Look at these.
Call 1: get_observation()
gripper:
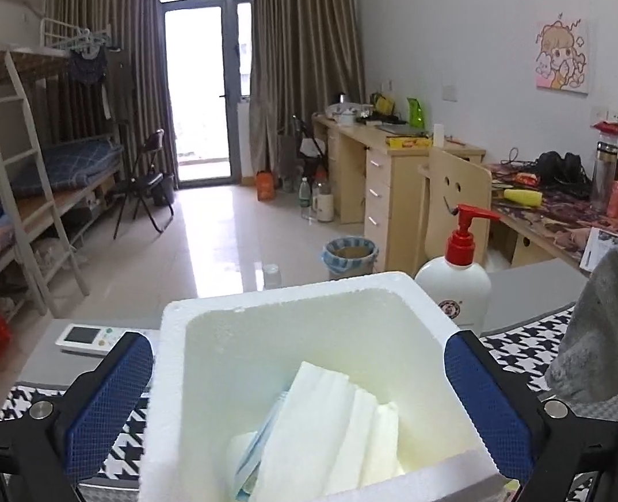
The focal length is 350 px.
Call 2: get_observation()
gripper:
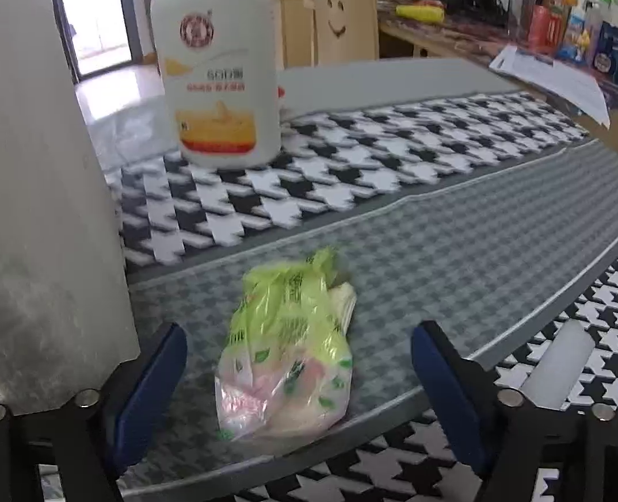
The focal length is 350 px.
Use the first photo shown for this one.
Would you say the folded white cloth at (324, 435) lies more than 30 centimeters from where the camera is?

no

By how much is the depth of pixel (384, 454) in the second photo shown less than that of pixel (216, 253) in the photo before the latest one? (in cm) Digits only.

216.1

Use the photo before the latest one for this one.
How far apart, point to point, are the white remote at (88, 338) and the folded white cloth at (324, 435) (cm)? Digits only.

35.0

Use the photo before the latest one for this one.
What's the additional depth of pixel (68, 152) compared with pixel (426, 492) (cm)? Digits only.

253.0

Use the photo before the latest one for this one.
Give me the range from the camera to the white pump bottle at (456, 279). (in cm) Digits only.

30.4

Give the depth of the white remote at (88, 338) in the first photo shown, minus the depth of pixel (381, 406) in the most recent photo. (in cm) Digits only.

26.2

